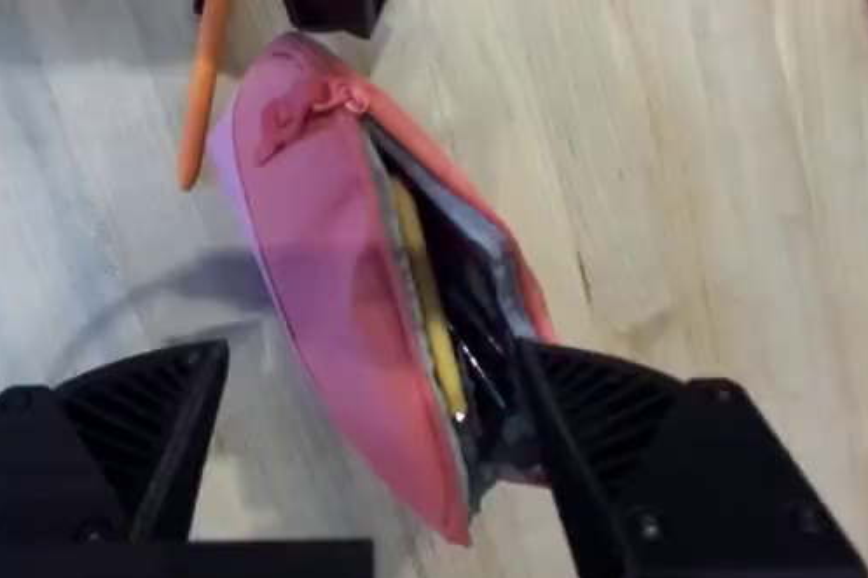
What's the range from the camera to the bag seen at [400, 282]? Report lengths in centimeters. 25.1
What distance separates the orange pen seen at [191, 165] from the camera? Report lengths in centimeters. 30.8
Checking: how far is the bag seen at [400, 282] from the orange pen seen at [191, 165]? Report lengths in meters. 0.127
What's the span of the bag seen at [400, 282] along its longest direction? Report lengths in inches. 8.7
